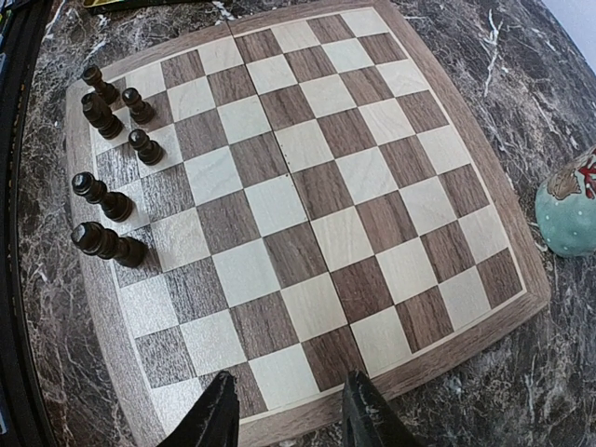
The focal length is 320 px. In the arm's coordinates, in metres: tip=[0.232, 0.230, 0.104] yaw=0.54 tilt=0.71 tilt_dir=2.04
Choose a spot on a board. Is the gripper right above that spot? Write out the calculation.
Board: at (328, 218)
Where the gripper would land: (283, 355)
Error right in the image ≈ 0.026 m
Error up in the image ≈ 0.076 m
Image right, in the arm's axes = (cos(yaw), sin(yaw)) = (cos(0.54), sin(0.54)) = (0.858, 0.514)
Image up, in the arm's axes = (-sin(yaw), cos(yaw)) = (-0.514, 0.858)
Move = error right * image right + error up * image up = 0.026 * (0.858, 0.514) + 0.076 * (-0.514, 0.858) = (-0.017, 0.079) m
Goal = tip + move = (0.232, 0.230) + (-0.017, 0.079) = (0.215, 0.309) m
Length of the move = sqrt((-0.017)^2 + 0.079^2) = 0.081 m
Lined up (within 0.02 m)? 0.081 >= 0.02, so no
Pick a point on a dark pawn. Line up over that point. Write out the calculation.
Dark pawn: at (116, 205)
Where the gripper would land: (283, 355)
Error right in the image ≈ -0.096 m
Error up in the image ≈ 0.080 m
Image right, in the arm's axes = (cos(yaw), sin(yaw)) = (cos(0.54), sin(0.54)) = (0.858, 0.514)
Image up, in the arm's axes = (-sin(yaw), cos(yaw)) = (-0.514, 0.858)
Move = error right * image right + error up * image up = -0.096 * (0.858, 0.514) + 0.080 * (-0.514, 0.858) = (-0.123, 0.019) m
Goal = tip + move = (0.232, 0.230) + (-0.123, 0.019) = (0.109, 0.249) m
Length of the move = sqrt((-0.123)^2 + 0.019^2) = 0.124 m
Lined up before moving (within 0.02 m)? 0.124 >= 0.02, so no
